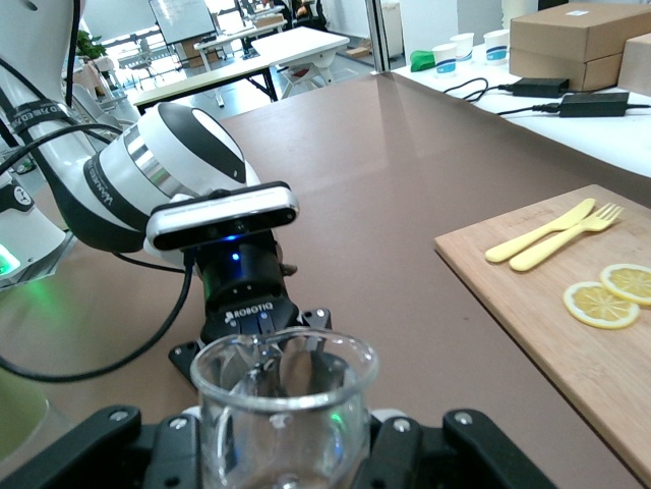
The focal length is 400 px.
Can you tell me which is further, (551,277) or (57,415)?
(551,277)

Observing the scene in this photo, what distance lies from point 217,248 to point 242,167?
9.1cm

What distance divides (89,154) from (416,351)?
0.375m

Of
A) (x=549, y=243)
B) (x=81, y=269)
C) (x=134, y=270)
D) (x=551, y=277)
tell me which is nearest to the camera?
(x=551, y=277)

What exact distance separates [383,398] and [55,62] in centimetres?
44.6

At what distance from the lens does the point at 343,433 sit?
0.109 m

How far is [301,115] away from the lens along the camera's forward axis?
3.895 feet

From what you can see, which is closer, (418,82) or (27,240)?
(27,240)

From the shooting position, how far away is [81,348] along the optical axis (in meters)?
0.520

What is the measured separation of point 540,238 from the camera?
460mm

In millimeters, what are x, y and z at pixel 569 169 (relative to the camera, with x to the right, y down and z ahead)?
(375, -119, 607)

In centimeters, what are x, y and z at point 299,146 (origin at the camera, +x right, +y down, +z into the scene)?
(-7.0, -24.6, 97.0)

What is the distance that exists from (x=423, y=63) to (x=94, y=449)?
1.449 m

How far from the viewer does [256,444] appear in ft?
0.348

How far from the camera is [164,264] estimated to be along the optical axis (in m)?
0.649

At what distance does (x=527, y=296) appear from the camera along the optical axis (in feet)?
1.302

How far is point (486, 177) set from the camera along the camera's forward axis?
64.1 centimetres

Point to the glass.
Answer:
(285, 402)
